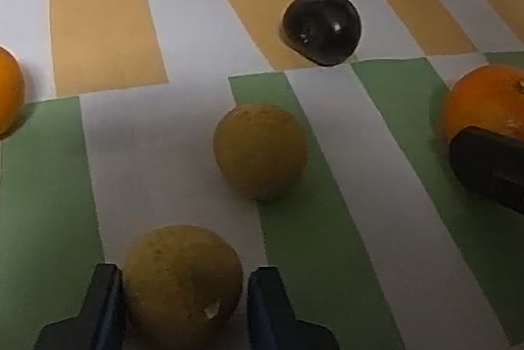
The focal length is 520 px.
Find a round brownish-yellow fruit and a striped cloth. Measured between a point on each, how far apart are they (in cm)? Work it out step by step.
Round brownish-yellow fruit: pixel (184, 298), depth ≈ 10.8 cm
Striped cloth: pixel (107, 14), depth ≈ 19.8 cm
Gap in the image plane ≈ 9.0 cm
Depth gap = 19.8 − 10.8 = 9.0 cm
Straight-line distance = √(gap in the image plane² + depth gap²) = √(9.0² + 9.0²) = 12.7 cm
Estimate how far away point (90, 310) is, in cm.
10.0
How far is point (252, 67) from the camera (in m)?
0.183
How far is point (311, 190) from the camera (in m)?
0.151
